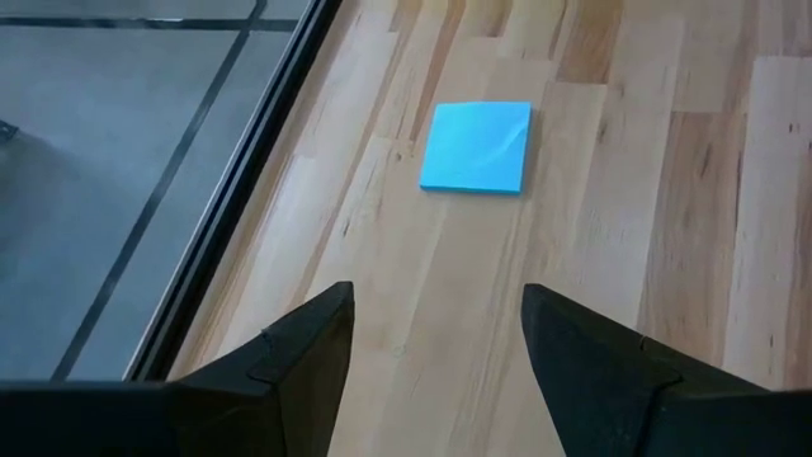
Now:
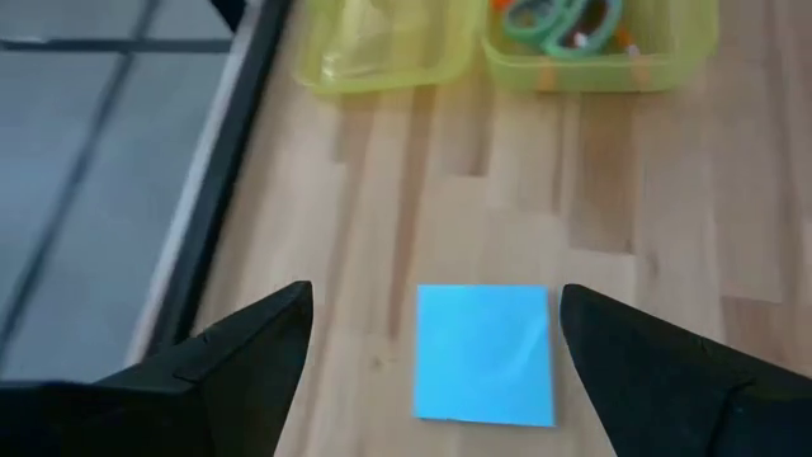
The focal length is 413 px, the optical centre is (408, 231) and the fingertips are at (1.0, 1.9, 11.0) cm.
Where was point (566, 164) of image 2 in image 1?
[565, 23]
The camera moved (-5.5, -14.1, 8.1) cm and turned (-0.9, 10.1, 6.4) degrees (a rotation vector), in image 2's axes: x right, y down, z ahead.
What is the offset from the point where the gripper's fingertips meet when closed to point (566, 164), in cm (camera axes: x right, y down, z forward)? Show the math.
Same point in image 1: (565, 23)
Lens distortion: small
Corrected for the turn = (565, 23) rotated by (0.9, -10.1, -6.4) degrees = (464, 13)
Disparity in y = 13 − 164 = -151 px
Pixels from centre = 13 − 231 = -218 px
Depth = (focal length × move down − pixels from centre × move ahead) ÷ disparity = (413 × (-14.1) − (-218) × 8.1) ÷ (-151) = (-5823.3 − (-1765.8)) ÷ (-151) = -4057.5 ÷ (-151) = 26.9 cm
Right of the camera = (x − centre x) × depth ÷ focal length = (566 − 408) × 26.9 ÷ 413 = 10.3 cm
Down from the camera = (y − centre y) × depth ÷ focal length = (164 − 231) × 26.9 ÷ 413 = -4.4 cm
Offset = (right, down, depth) − fingertips = (10.3, -4.4, 26.9) − (1.0, 1.9, 11.0) = (9.3, -6.3, 15.9) cm
Between the fingers? no
